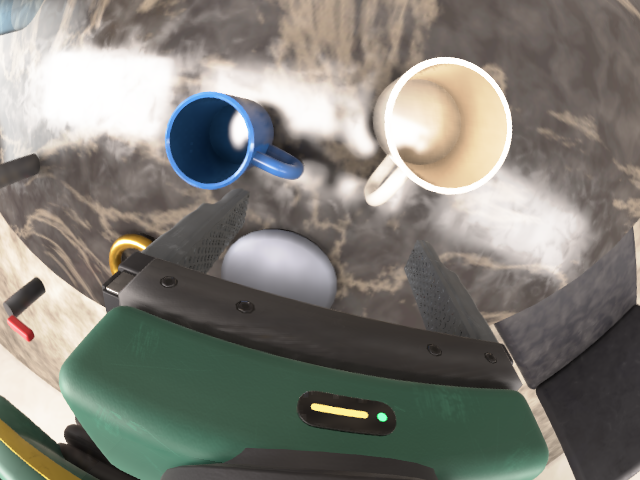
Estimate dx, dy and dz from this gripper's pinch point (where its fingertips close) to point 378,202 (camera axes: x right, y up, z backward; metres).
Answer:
(0.034, 0.021, -0.015)

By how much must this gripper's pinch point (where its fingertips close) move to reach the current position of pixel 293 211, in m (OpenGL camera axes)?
(-0.032, 0.022, -0.097)

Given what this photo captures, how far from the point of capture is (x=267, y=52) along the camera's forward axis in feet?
0.725

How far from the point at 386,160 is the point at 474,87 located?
0.312ft

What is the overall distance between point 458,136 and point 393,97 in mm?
114

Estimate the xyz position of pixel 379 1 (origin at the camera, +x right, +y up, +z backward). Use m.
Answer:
(0.052, 0.210, -0.195)

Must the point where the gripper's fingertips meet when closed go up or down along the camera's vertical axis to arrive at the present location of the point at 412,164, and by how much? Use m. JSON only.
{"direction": "up", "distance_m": 0.062}

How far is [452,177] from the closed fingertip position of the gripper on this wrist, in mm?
102

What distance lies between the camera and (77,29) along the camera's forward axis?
0.198m

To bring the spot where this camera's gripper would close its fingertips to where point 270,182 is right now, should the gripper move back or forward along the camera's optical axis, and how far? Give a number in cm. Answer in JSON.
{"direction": "forward", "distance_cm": 8.6}

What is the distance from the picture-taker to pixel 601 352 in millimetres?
577

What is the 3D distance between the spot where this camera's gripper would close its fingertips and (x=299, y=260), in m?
0.109

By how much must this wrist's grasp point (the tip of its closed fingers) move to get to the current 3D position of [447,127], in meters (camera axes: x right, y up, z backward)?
(0.108, 0.096, -0.048)

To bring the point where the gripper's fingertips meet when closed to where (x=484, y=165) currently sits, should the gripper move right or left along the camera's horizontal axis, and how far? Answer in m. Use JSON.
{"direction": "right", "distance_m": 0.110}

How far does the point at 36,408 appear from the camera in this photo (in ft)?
5.708

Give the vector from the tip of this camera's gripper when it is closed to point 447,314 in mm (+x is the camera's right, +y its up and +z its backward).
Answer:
(51, -39, 64)

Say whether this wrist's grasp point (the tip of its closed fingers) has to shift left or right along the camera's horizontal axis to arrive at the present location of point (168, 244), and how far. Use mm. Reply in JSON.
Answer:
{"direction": "left", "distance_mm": 63}

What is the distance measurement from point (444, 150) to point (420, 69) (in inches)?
4.30

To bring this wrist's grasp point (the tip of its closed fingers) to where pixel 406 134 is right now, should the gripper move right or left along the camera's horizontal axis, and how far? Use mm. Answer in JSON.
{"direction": "right", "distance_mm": 69}

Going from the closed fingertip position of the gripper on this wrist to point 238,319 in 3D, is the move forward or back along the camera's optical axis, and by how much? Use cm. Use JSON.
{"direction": "back", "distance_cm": 12.2}
